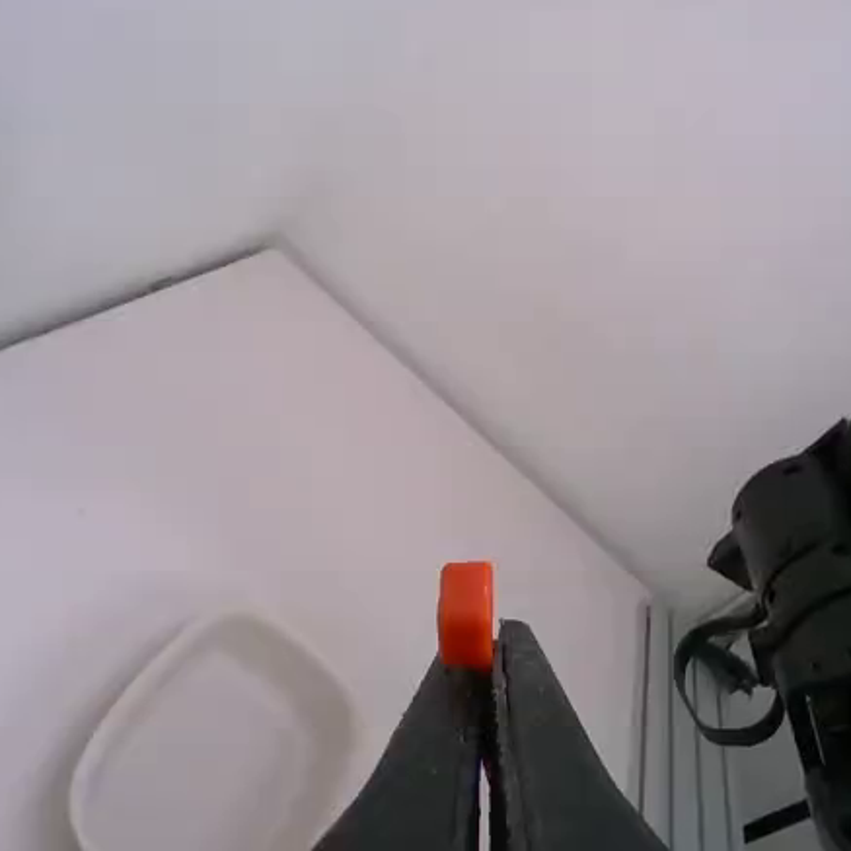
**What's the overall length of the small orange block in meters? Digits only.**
0.012

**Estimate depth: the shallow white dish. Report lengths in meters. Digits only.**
0.479

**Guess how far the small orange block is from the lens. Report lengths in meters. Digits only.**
0.082

